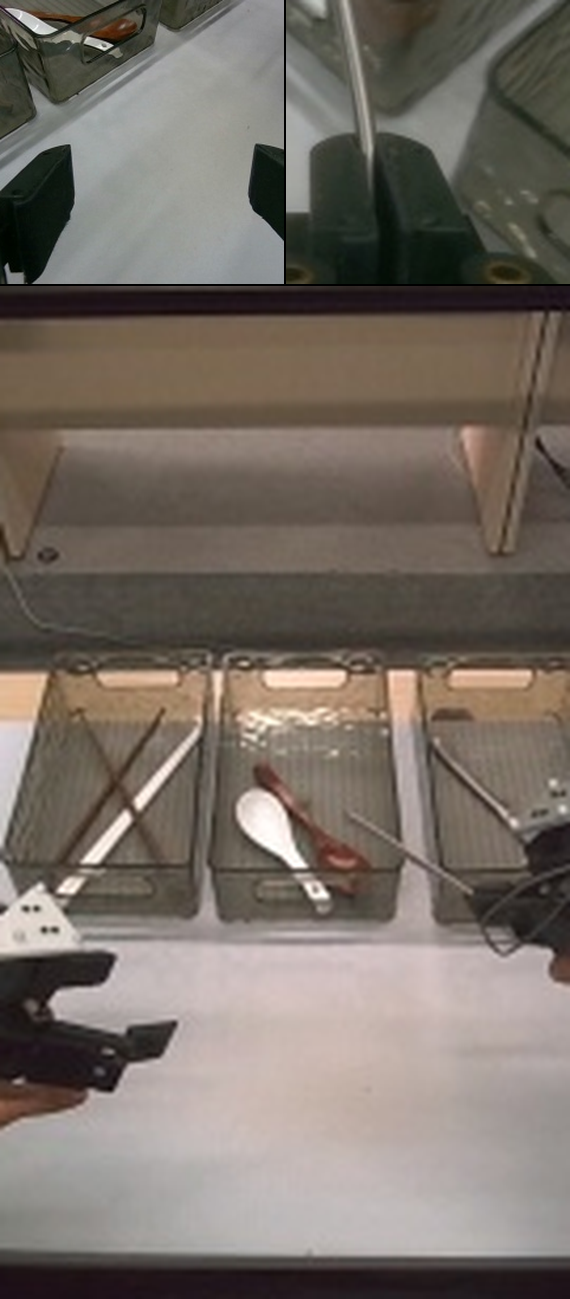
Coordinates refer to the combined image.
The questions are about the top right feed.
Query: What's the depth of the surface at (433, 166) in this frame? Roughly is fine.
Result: Approximately 94 millimetres
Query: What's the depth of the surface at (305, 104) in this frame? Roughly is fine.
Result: Approximately 240 millimetres
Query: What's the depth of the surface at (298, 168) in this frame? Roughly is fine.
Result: Approximately 227 millimetres
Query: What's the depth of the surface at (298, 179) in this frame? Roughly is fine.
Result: Approximately 225 millimetres
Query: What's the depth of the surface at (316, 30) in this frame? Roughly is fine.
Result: Approximately 226 millimetres
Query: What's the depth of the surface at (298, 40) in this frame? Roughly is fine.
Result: Approximately 251 millimetres
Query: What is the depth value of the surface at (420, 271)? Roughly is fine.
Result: Approximately 77 millimetres
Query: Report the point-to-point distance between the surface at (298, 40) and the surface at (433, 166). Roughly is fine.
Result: Approximately 175 millimetres
